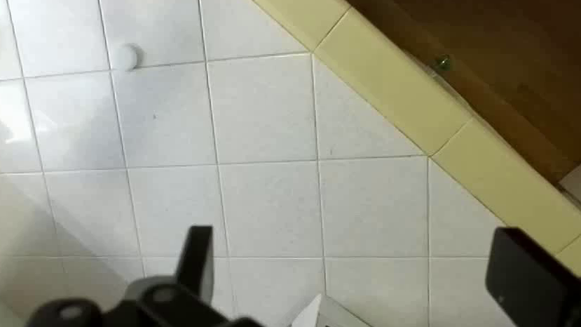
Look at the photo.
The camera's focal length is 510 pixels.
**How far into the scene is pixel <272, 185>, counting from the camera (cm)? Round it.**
55

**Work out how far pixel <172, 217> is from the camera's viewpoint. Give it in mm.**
574

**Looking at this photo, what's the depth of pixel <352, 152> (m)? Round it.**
0.52

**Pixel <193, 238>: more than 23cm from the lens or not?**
no

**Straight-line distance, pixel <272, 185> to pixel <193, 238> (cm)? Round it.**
40

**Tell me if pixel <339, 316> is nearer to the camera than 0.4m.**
no

